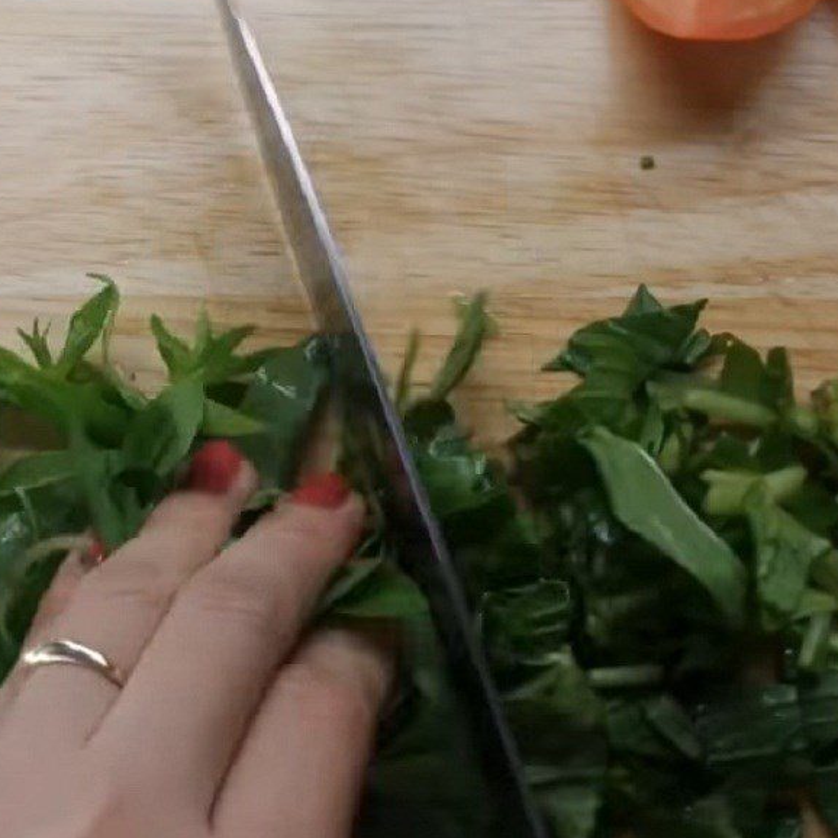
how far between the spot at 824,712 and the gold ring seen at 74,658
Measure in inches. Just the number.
6.2
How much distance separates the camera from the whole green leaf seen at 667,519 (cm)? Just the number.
44.3
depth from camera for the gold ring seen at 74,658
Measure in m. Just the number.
0.394
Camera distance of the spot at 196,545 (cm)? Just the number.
42.6
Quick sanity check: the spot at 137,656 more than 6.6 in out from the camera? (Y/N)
Y
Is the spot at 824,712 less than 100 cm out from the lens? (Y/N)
Y
